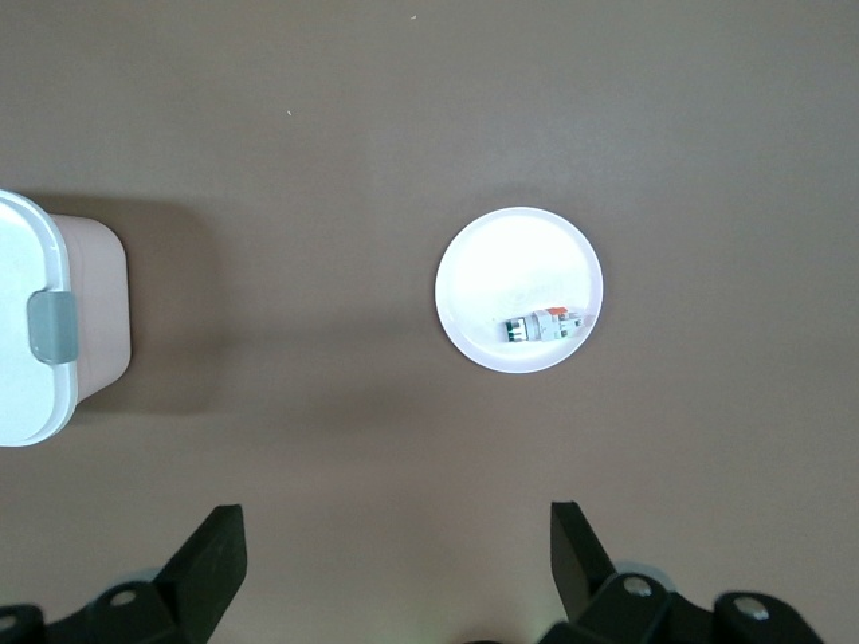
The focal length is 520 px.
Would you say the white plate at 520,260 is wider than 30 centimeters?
No
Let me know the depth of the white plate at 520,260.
About 0.582 meters.
